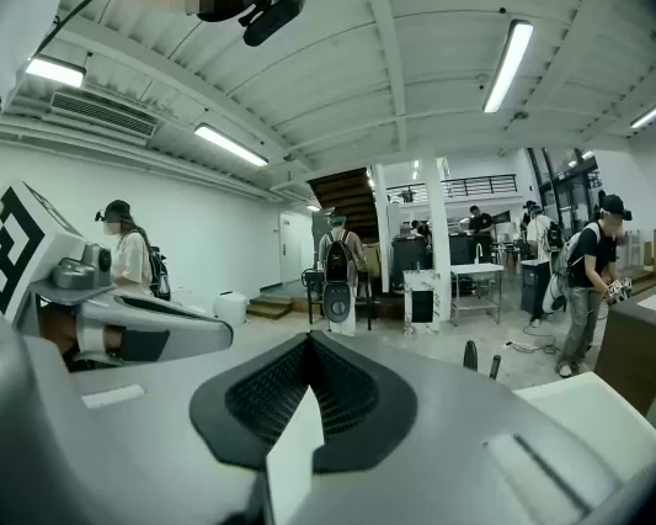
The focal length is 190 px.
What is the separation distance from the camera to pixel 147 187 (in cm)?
186.4

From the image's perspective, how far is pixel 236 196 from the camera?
11.457 ft

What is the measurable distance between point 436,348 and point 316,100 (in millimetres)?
3145

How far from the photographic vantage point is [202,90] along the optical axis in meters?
1.08

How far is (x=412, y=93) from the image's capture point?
60.62 inches

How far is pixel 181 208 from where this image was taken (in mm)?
2410

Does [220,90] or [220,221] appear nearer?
[220,90]

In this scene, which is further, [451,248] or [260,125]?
[451,248]

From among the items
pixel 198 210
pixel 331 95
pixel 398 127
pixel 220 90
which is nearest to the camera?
pixel 220 90

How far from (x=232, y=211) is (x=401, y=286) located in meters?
3.54

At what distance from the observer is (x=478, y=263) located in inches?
97.19

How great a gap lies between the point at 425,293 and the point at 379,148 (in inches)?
92.40

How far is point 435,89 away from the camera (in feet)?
4.71

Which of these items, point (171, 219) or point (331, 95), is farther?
point (171, 219)

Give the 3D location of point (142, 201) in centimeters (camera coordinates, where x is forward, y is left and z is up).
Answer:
(182.6, 263.8, 81.1)

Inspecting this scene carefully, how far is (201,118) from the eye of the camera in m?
1.54

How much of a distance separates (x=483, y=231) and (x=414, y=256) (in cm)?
169.4

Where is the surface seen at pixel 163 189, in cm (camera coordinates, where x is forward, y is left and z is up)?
(209.3, 252.4, 107.9)

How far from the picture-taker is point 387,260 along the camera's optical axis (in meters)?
3.21

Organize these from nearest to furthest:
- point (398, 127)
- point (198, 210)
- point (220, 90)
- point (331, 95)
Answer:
1. point (220, 90)
2. point (331, 95)
3. point (398, 127)
4. point (198, 210)

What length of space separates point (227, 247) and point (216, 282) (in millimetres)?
728

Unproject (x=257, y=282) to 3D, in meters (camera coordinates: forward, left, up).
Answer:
(4.091, 1.600, -0.486)

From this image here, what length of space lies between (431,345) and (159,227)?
4001mm
